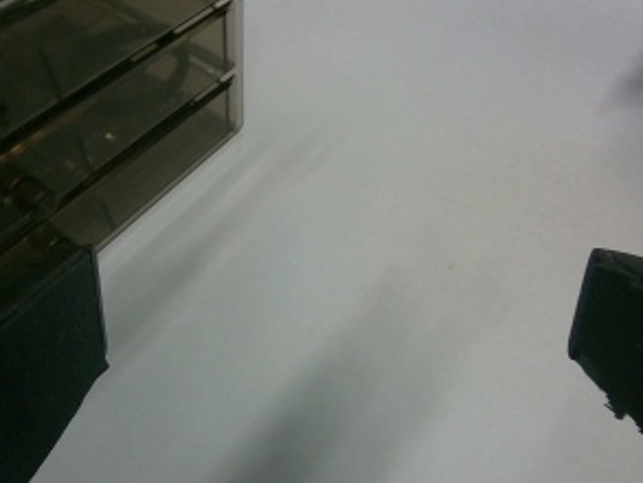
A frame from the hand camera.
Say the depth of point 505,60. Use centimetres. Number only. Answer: 29.5
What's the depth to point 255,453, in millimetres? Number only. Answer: 160
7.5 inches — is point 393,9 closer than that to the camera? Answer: nope
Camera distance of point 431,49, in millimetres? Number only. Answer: 291
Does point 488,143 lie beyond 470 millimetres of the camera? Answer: nope
